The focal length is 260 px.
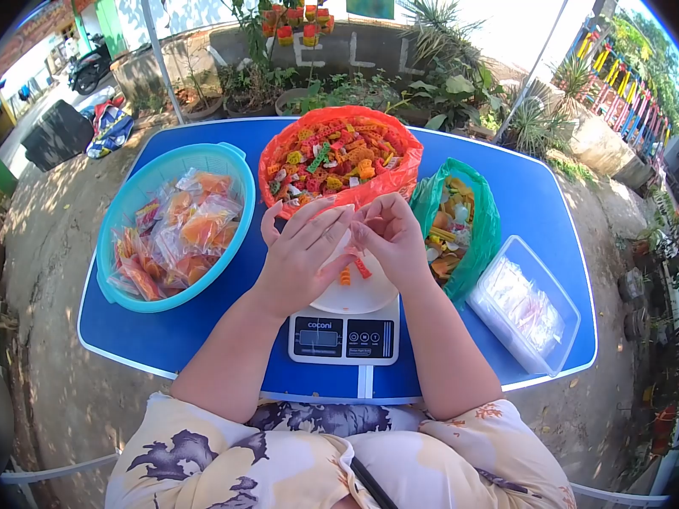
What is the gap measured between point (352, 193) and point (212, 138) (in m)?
0.48

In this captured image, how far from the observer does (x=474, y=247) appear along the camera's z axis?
400 mm

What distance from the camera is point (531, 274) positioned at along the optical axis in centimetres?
41.0

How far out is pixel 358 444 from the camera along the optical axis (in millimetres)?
220

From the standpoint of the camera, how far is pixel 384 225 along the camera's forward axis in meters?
0.34

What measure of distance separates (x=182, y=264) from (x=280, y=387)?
22.7cm

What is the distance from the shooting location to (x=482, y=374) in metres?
0.28

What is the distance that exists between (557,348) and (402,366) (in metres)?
0.32

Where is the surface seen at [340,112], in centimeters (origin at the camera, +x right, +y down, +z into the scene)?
(0.2, -28.0, 46.1)

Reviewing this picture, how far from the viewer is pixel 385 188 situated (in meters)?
0.39

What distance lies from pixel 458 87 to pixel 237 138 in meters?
1.22

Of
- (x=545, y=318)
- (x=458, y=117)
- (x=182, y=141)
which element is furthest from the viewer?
(x=458, y=117)

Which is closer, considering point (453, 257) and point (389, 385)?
point (389, 385)

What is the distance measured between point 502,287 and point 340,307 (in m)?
0.29

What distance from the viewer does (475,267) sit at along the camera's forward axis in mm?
392

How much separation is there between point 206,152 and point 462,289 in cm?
51.8

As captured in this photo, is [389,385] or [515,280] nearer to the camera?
[389,385]

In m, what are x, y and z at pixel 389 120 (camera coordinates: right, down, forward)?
(0.097, -0.266, 0.462)

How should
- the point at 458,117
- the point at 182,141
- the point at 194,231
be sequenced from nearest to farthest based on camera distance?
the point at 194,231 → the point at 182,141 → the point at 458,117

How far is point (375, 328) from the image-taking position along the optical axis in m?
0.37

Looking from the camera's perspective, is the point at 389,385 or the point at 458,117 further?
the point at 458,117

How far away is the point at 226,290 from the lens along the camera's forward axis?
0.37m

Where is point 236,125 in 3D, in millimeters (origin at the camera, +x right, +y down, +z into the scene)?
(-282, -359, 618)
